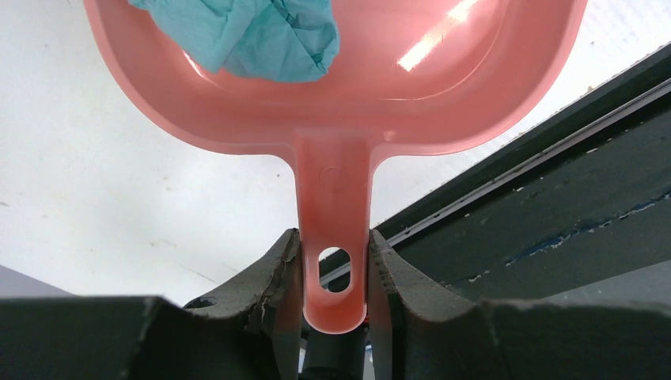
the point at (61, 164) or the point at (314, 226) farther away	the point at (61, 164)
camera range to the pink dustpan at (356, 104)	0.14 m
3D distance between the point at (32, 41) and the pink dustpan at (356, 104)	0.20 m
